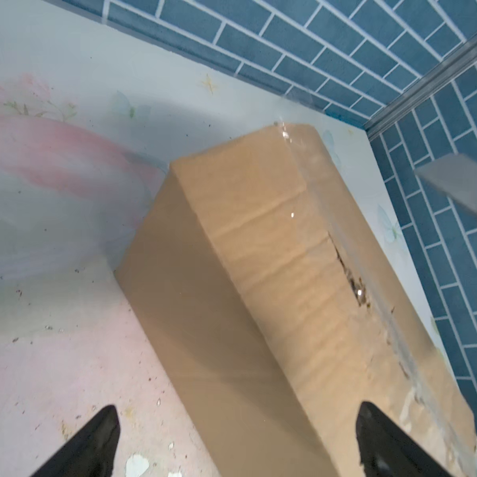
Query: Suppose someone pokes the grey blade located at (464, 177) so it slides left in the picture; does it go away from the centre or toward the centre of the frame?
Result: toward the centre
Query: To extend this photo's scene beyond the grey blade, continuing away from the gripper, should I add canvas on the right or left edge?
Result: right
